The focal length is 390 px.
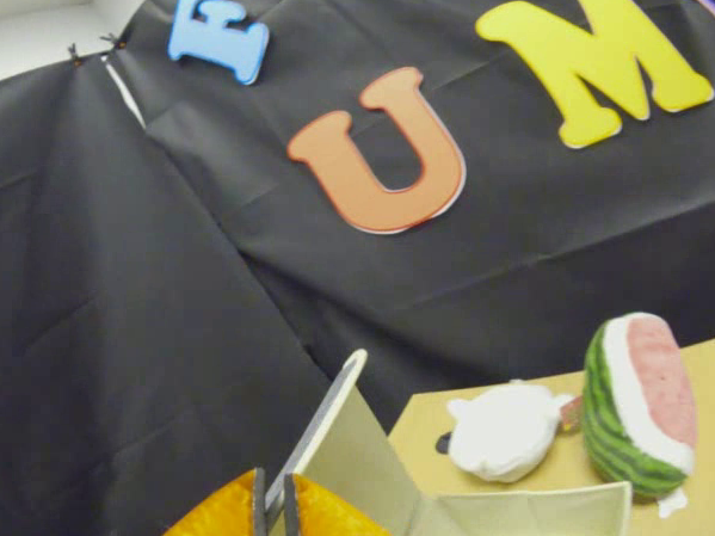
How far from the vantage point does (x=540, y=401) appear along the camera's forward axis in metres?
0.439

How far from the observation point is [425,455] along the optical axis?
58.9 cm

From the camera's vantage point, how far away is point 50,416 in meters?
0.525

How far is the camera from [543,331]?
0.693 meters

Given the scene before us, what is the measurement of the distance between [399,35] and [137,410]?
1.001 meters

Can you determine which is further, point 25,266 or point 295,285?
point 295,285

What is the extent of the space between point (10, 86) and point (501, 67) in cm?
115.2

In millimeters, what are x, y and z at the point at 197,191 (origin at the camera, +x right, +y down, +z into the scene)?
(-381, -223, 868)

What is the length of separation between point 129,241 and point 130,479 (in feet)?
1.987

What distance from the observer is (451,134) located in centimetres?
64.6

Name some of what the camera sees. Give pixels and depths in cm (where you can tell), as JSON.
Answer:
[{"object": "storage box lid", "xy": [339, 431]}, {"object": "white plush toy", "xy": [506, 429], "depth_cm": 42.3}, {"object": "watermelon-slice plush", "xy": [640, 407]}]

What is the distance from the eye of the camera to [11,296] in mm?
528

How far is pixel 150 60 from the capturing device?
2.614 feet

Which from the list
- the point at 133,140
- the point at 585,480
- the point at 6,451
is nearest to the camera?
the point at 585,480

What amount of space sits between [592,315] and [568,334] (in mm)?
68

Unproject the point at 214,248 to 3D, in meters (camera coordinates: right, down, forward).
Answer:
(-0.328, -0.055, 0.848)

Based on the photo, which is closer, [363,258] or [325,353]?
[363,258]

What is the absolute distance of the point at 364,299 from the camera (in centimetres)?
84.3
